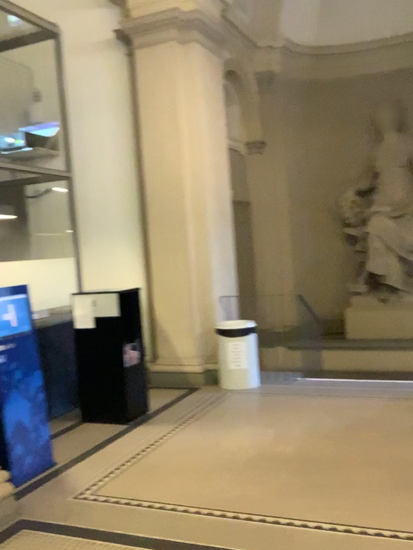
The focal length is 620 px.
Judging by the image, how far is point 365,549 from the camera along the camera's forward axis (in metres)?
3.12

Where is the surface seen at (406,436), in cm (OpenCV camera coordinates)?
(153, 124, 481)

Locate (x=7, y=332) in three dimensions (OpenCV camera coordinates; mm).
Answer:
(-1398, 405, 4279)

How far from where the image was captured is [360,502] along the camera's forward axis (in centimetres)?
366

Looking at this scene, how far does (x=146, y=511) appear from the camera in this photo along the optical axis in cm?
368

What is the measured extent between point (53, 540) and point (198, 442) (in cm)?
175

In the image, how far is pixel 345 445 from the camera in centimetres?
467

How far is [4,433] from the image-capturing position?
14.2 feet

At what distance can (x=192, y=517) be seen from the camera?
3565 millimetres

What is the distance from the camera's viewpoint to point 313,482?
3990 mm

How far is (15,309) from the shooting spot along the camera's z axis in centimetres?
435

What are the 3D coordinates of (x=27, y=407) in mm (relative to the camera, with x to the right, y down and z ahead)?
(-1300, 966, 4435)

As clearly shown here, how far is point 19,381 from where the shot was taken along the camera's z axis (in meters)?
4.39
